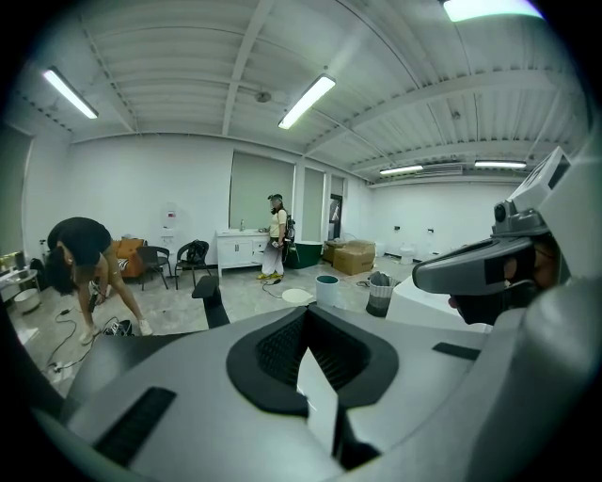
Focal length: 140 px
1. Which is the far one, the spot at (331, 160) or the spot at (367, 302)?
the spot at (331, 160)
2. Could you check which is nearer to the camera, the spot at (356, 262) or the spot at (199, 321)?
The closer one is the spot at (199, 321).
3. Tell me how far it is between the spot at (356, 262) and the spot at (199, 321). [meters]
Looks like 2.71 m.
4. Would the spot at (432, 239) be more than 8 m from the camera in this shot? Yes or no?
No
